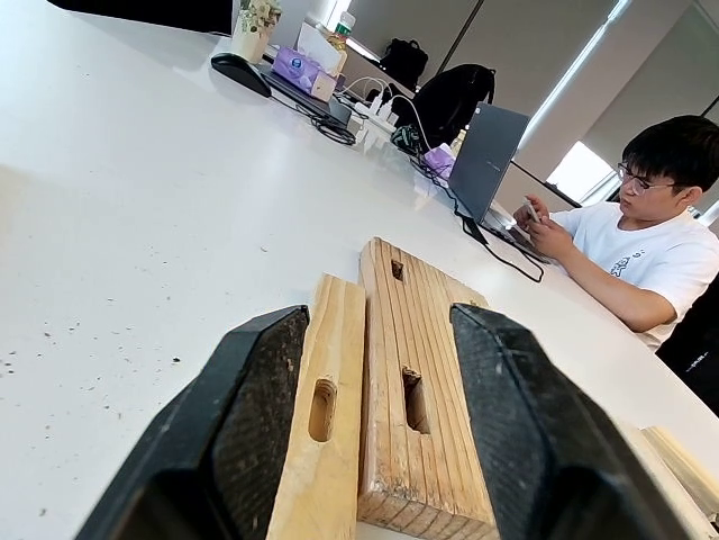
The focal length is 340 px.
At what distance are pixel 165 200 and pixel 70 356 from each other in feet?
0.441

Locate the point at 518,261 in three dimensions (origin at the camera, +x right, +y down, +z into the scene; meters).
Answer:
(0.309, -0.066, 0.720)

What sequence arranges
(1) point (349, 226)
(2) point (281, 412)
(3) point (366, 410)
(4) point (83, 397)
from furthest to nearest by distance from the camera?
(1) point (349, 226)
(3) point (366, 410)
(4) point (83, 397)
(2) point (281, 412)

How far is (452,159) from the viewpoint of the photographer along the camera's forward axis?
1.113 m

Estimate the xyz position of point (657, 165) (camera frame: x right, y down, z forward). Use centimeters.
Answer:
(67.4, -30.0, 80.3)

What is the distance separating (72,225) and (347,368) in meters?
0.153

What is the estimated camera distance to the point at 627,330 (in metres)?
0.785

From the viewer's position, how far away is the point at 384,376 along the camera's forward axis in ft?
0.561

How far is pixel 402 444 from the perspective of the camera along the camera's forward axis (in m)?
0.143

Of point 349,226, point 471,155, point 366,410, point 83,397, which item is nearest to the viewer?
point 83,397

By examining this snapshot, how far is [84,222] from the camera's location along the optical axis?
0.175m

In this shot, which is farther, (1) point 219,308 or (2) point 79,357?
(1) point 219,308

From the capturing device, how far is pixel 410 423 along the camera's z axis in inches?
7.02

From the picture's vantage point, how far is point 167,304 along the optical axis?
0.163 metres

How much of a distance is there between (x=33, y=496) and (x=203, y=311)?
0.310 ft

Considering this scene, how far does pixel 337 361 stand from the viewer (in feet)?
0.556

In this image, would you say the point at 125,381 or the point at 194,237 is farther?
the point at 194,237

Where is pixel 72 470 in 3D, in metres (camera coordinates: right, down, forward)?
(-0.087, 0.051, 0.098)

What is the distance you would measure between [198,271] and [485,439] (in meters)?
0.175

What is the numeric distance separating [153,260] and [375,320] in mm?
125

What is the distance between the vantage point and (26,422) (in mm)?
101

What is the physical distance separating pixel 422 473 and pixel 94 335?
0.460ft

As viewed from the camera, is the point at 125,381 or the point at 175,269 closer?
the point at 125,381
